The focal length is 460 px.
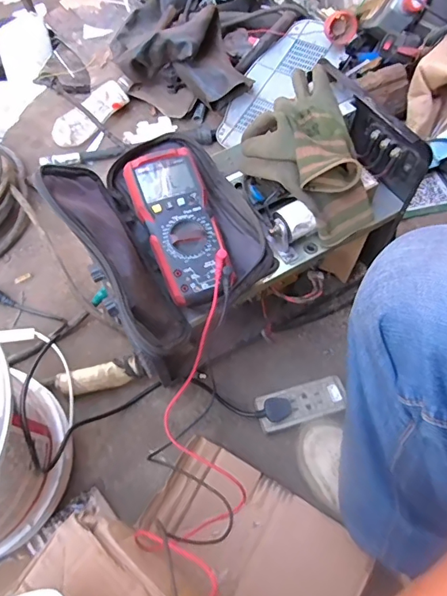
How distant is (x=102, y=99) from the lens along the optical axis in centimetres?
95.9

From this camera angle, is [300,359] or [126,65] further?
[126,65]

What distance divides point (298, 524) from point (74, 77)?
101.7cm

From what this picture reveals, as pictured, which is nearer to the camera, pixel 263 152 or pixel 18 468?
pixel 18 468

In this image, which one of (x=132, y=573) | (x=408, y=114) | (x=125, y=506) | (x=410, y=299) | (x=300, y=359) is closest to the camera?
(x=410, y=299)

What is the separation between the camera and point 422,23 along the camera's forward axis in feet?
3.02

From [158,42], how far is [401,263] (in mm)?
799

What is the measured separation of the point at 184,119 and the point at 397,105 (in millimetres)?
440

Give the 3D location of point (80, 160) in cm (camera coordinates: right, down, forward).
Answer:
(-30.0, -29.0, 92.4)

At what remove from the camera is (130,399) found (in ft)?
2.34

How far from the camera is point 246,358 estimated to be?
767 millimetres

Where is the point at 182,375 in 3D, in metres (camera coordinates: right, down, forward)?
(-0.063, 0.114, 0.701)

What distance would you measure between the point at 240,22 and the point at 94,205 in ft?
2.51

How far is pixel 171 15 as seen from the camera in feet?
3.42

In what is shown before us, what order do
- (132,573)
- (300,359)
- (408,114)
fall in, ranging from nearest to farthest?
(132,573)
(300,359)
(408,114)

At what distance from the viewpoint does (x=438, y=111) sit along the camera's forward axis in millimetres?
895

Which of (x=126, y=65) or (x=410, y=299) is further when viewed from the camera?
(x=126, y=65)

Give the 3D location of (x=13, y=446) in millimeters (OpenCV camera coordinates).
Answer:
(-227, 159, 493)

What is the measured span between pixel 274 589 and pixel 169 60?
923 millimetres

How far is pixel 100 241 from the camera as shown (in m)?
0.46

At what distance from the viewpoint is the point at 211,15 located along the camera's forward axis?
90.1 cm

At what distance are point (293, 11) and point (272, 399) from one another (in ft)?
2.71

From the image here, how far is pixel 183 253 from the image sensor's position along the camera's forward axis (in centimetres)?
51.8
